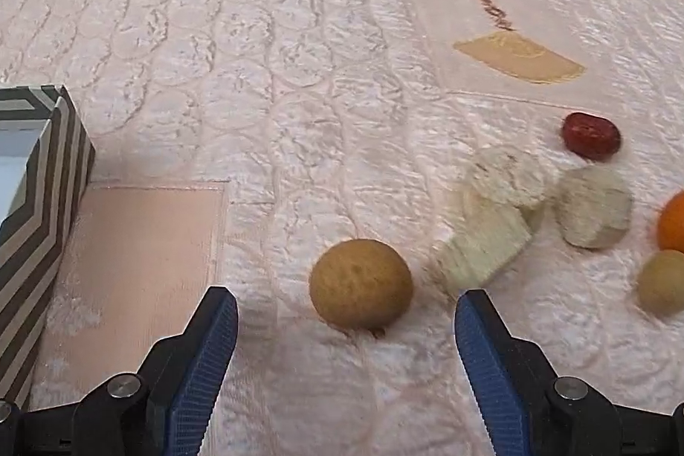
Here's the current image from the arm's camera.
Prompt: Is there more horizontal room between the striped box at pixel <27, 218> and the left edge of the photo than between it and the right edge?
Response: no

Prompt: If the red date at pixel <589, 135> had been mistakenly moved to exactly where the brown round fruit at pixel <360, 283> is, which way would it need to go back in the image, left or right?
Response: right

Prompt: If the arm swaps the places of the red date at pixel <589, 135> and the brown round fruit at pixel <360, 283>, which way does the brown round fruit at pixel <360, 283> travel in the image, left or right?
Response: right

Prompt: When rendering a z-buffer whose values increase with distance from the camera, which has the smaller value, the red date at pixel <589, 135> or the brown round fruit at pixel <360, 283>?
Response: the brown round fruit

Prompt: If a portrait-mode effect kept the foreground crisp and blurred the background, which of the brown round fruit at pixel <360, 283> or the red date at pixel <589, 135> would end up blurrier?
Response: the red date

